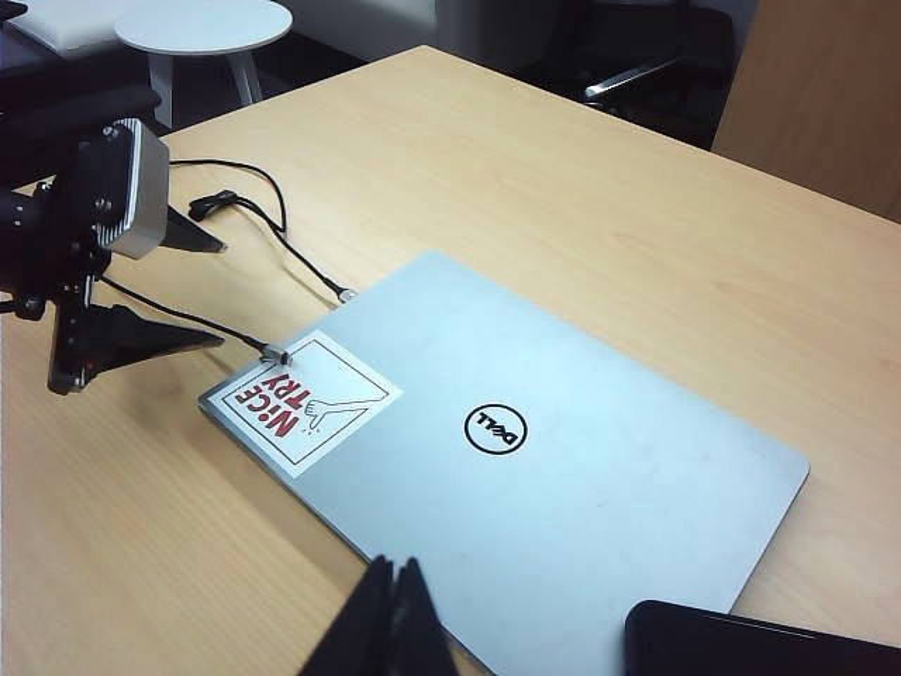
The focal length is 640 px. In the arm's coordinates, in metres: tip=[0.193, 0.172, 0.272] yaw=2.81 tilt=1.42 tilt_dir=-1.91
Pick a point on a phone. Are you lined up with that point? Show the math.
Phone: pixel (760, 640)
Spot straight below the gripper: below the image
Error right in the image ≈ 0.169 m
Error up in the image ≈ 0.097 m
Image right, in the arm's axes = (cos(yaw), sin(yaw)) = (cos(2.81), sin(2.81)) = (-0.946, 0.326)
Image up, in the arm's axes = (-sin(yaw), cos(yaw)) = (-0.326, -0.946)
Move = error right × image right + error up × image up = 0.169 × (-0.946, 0.326) + 0.097 × (-0.326, -0.946) = (-0.191, -0.037) m
New position = tip + move = (0.193, 0.172) + (-0.191, -0.037) = (0.002, 0.135) m
Length of the move = √((-0.191)² + (-0.037)²) = 0.195 m
Lined up (within 0.02 m)? 0.195 ≥ 0.02, so no
